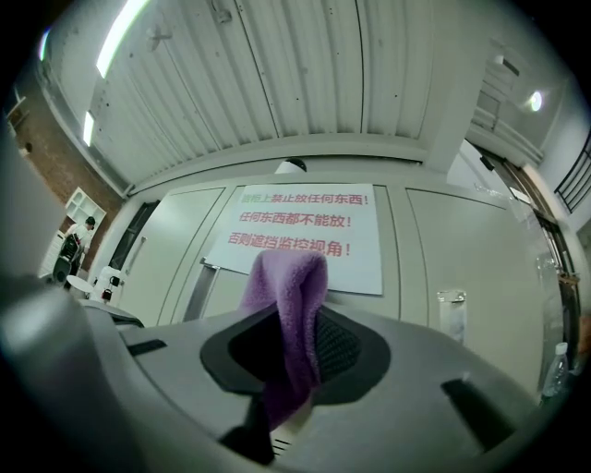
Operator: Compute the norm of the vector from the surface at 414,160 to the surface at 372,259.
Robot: ~123.1cm
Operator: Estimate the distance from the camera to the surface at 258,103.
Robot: ~89.8cm
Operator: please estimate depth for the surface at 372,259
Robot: ~13.3cm
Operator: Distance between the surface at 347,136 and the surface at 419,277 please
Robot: ~119.9cm
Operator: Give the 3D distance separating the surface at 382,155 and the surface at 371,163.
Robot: ~12.0cm
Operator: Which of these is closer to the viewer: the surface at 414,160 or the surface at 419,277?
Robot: the surface at 419,277
